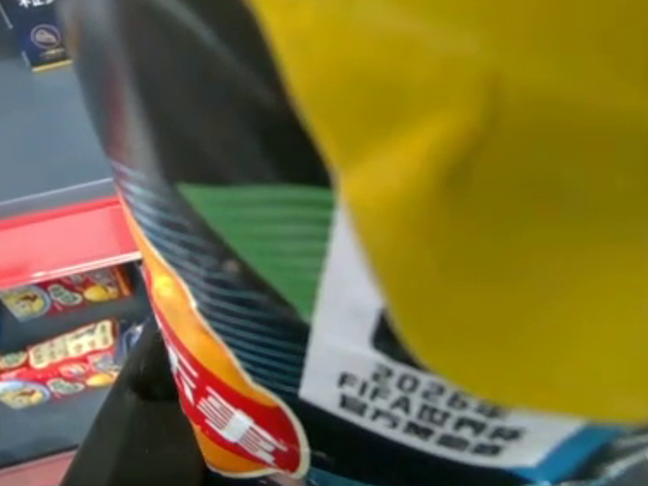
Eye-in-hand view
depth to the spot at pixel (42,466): 52.7 centimeters
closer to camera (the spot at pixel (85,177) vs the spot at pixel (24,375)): the spot at pixel (85,177)
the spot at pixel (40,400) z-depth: 53.5 centimeters
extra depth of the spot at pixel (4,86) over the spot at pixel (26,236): 4.7 centimeters
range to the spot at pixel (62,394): 54.4 centimeters
